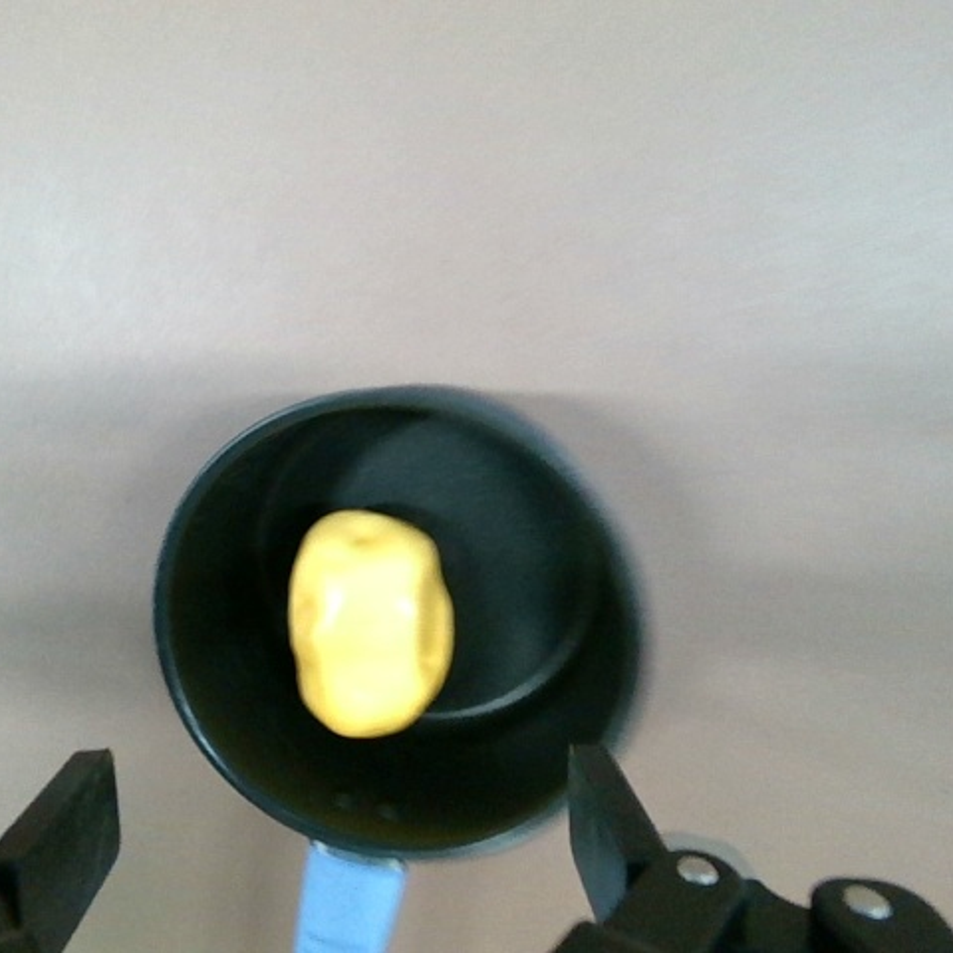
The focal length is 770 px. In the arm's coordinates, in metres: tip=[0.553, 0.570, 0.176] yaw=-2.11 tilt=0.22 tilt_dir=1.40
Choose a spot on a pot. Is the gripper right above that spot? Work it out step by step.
Pot: pixel (570, 596)
Spot straight below the gripper: (431, 574)
Offset right in the image: about 0.053 m
Offset up in the image: about -0.022 m
Image right, in the arm's axes = (cos(yaw), sin(yaw)) = (cos(-2.11), sin(-2.11)) = (-0.513, -0.858)
Image up, in the arm's axes = (-sin(yaw), cos(yaw)) = (0.858, -0.513)
Move = offset right * image right + offset up * image up = 0.053 * (-0.513, -0.858) + (-0.022) * (0.858, -0.513) = (-0.046, -0.034) m
New position = tip + move = (0.553, 0.570) + (-0.046, -0.034) = (0.507, 0.536) m
Distance to move = sqrt((-0.046)^2 + (-0.034)^2) = 0.057 m
Lined up (within 0.02 m)? 0.057 >= 0.02, so no
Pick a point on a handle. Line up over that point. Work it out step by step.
Handle: pixel (346, 906)
Spot straight below the gripper: (431, 574)
Offset right in the image: about -0.027 m
Offset up in the image: about -0.117 m
Image right, in the arm's axes = (cos(yaw), sin(yaw)) = (cos(-2.11), sin(-2.11)) = (-0.513, -0.858)
Image up, in the arm's axes = (-sin(yaw), cos(yaw)) = (0.858, -0.513)
Move = offset right * image right + offset up * image up = -0.027 * (-0.513, -0.858) + (-0.117) * (0.858, -0.513) = (-0.087, 0.083) m
New position = tip + move = (0.553, 0.570) + (-0.087, 0.083) = (0.466, 0.653) m
Distance to move = sqrt((-0.087)^2 + 0.083^2) = 0.120 m
Already lined up (within 0.02 m)? 0.120 >= 0.02, so no
